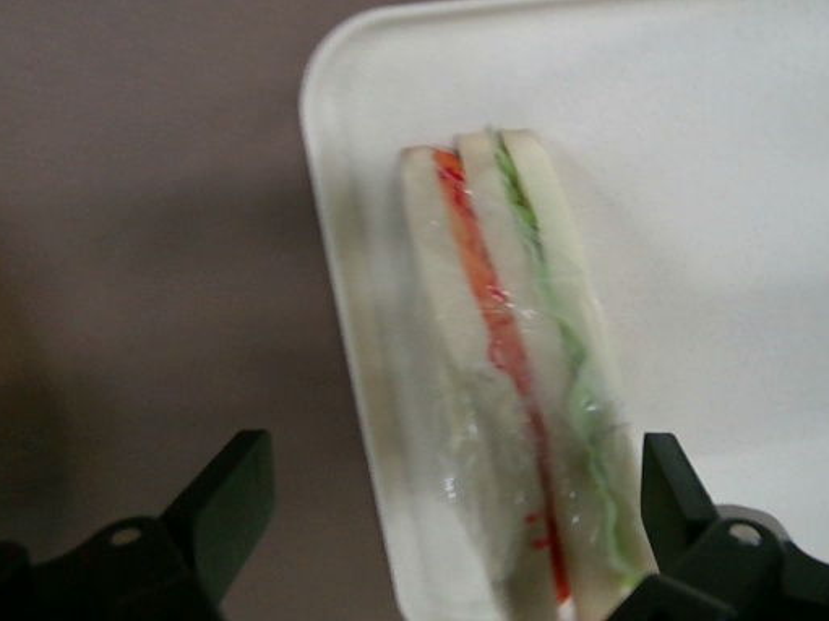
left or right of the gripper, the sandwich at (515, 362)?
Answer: Confirmed: right.
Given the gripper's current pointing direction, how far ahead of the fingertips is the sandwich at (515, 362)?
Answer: Approx. 6 millimetres.
